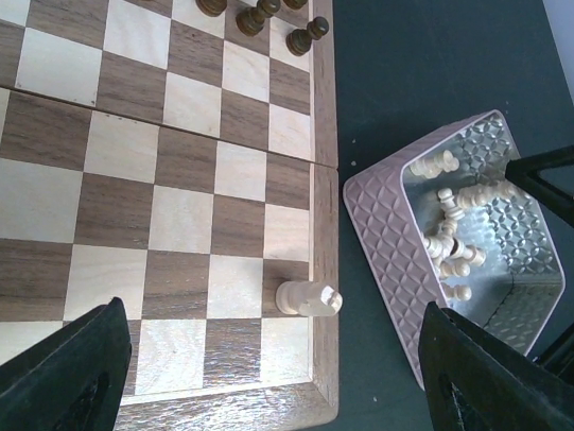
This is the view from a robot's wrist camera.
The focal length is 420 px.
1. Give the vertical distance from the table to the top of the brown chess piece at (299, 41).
Roughly 0.050 meters.
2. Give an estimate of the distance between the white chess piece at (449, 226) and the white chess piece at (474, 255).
Roughly 0.034 meters.
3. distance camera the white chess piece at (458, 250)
Roughly 0.331 meters.
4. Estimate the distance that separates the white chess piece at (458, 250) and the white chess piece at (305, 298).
Roughly 0.190 meters.
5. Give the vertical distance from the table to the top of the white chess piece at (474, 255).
Roughly 0.020 meters.
